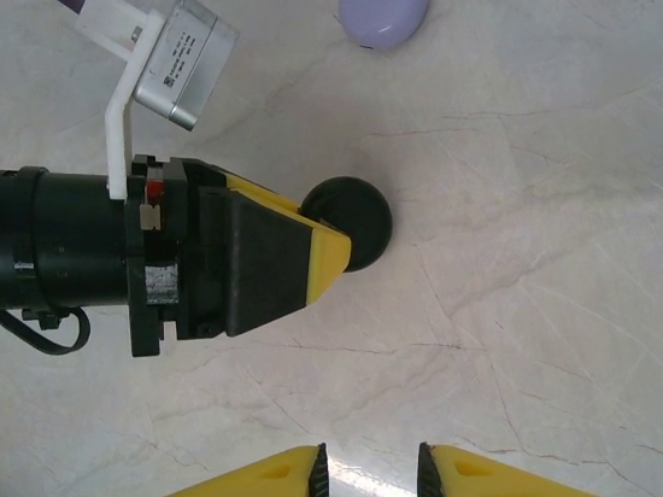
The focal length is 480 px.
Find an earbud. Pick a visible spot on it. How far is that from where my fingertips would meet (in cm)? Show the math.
Where the fingertips would meet: at (371, 469), depth ≈ 9.3 cm
Earbud: at (379, 24), depth ≈ 24.6 cm
Forward = object depth − fingertip depth = 24.6 − 9.3 = 15.3 cm
Right of the fingertips ≈ 0.6 cm
Down from the fingertips ≈ -17.4 cm
Distance = √(forward² + right² + down²) = √(15.3² + 0.6² + (-17.4)²) = 23.2 cm
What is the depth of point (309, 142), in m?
0.284
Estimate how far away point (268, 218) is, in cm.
19.4
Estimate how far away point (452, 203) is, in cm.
24.3
